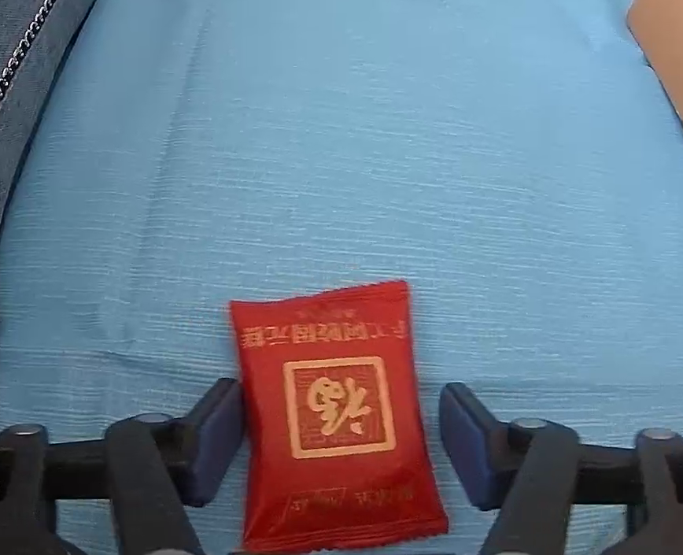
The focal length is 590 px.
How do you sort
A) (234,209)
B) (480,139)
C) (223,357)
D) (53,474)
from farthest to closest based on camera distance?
(480,139), (234,209), (223,357), (53,474)

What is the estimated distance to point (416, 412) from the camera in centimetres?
15.3

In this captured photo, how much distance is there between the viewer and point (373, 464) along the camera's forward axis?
14.6 centimetres

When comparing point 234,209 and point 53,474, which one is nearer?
point 53,474

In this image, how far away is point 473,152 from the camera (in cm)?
24.5

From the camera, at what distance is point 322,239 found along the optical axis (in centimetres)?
20.8

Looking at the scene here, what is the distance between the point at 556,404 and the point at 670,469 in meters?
0.106

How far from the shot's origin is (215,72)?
247mm

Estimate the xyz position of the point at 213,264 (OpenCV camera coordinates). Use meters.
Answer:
(-0.043, -0.004, 0.195)

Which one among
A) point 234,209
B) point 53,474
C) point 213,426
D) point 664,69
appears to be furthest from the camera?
point 664,69

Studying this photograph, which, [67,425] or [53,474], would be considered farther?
[67,425]

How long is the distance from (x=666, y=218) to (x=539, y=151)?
71 mm

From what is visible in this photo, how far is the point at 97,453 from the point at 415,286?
0.133 metres

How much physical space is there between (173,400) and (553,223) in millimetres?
164

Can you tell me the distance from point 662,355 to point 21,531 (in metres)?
0.223

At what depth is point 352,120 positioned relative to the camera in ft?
0.795

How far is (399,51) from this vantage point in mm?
273

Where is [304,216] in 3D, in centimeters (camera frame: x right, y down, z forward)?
(-1.3, -2.2, 21.2)

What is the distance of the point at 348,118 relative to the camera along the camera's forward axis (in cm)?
24.3

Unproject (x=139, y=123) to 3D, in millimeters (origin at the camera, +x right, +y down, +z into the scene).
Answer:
(-83, -63, 225)

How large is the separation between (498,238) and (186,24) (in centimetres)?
18.0

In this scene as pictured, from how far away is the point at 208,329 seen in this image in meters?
0.182

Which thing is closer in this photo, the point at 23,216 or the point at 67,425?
the point at 67,425
